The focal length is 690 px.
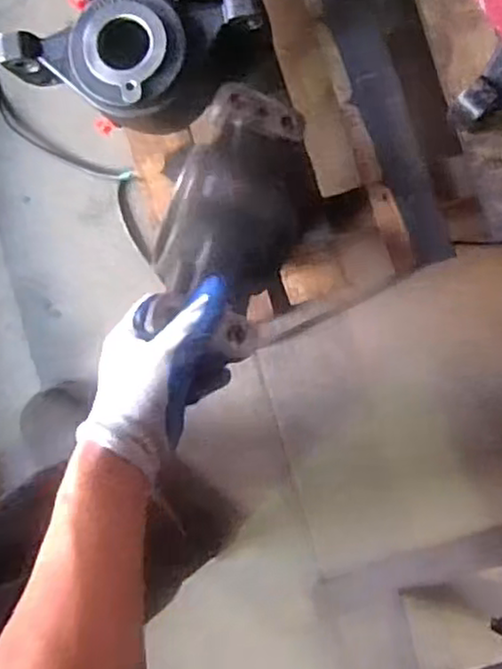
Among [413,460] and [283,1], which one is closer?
[283,1]

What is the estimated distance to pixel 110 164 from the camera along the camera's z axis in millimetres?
778

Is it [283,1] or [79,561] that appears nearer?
[79,561]

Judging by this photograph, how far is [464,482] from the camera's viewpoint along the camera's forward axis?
29.40 inches

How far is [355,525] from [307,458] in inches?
3.39

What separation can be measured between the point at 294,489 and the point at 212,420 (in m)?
0.117

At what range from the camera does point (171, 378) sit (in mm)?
493

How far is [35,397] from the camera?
2.617ft

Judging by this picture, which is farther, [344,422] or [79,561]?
[344,422]

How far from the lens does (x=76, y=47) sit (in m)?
0.565

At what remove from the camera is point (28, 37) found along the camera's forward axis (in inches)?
23.18

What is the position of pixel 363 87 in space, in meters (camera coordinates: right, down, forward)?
(0.104, -0.228, 0.604)

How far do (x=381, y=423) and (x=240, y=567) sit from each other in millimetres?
211

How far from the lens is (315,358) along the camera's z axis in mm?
760

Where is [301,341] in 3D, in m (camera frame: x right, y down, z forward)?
(0.057, 0.006, 0.756)

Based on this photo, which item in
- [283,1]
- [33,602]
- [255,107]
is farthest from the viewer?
[283,1]

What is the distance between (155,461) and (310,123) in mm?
409

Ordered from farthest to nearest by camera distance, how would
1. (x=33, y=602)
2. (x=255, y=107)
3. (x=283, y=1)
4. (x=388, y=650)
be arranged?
(x=388, y=650) > (x=283, y=1) > (x=255, y=107) > (x=33, y=602)

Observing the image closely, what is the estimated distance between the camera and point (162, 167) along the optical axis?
0.663 meters

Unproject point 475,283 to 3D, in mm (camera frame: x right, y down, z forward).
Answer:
(246, -55, 729)

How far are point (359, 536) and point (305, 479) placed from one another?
82 millimetres

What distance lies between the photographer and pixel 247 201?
0.531 meters

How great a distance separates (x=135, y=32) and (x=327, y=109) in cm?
23.9
